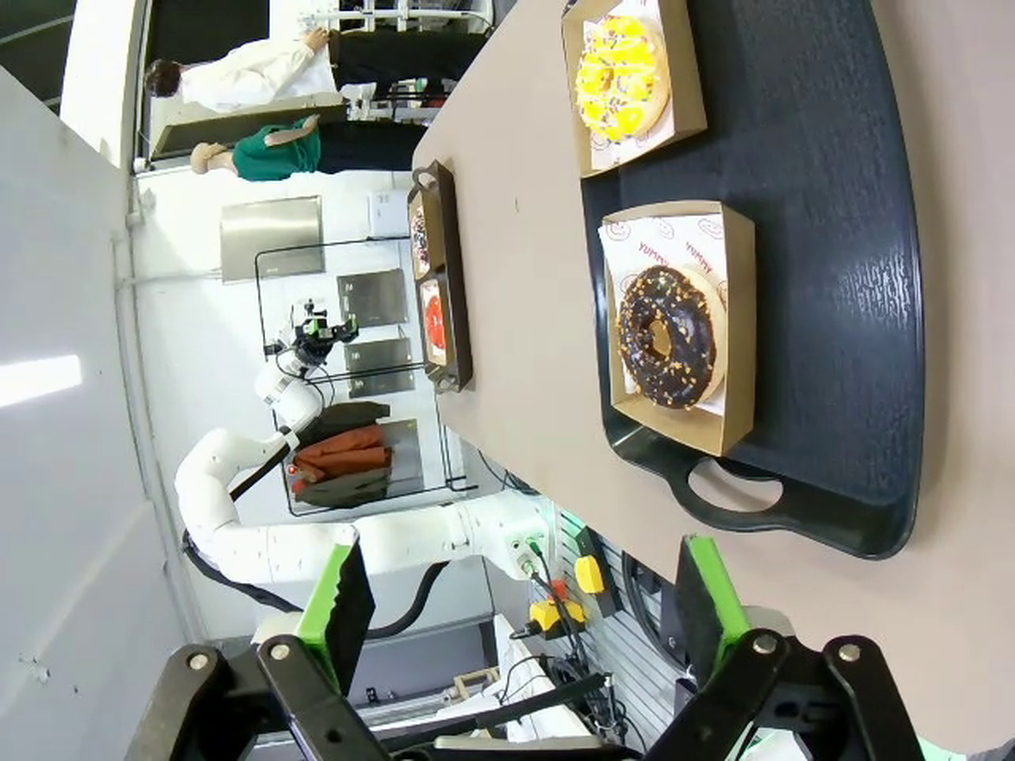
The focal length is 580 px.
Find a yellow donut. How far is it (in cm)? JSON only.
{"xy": [622, 83], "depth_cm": 33.8}
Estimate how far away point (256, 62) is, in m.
1.903
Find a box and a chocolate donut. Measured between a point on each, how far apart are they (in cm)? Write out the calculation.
Box: at (709, 432), depth: about 33.1 cm
Chocolate donut: at (663, 302), depth: about 34.6 cm
Offset in the image plane: about 8.3 cm
Depth offset = 34.6 - 33.1 = 1.5 cm
Total distance = sqrt(offset in the image plane^2 + depth offset^2) = sqrt(8.3^2 + 1.5^2) = 8.4 cm
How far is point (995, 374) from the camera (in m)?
0.181
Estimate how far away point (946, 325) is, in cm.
20.2
